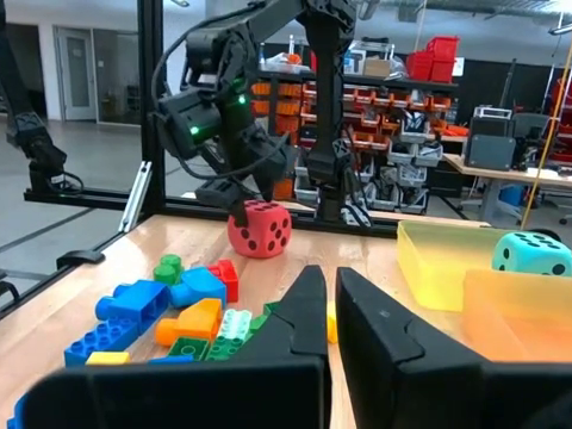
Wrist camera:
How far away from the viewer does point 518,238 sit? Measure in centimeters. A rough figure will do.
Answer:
55
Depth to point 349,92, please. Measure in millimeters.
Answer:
2271
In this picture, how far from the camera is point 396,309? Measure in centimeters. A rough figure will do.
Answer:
8
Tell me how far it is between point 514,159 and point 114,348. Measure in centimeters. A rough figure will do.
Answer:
248
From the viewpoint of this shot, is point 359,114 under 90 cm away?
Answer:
no
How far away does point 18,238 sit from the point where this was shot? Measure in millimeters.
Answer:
2660
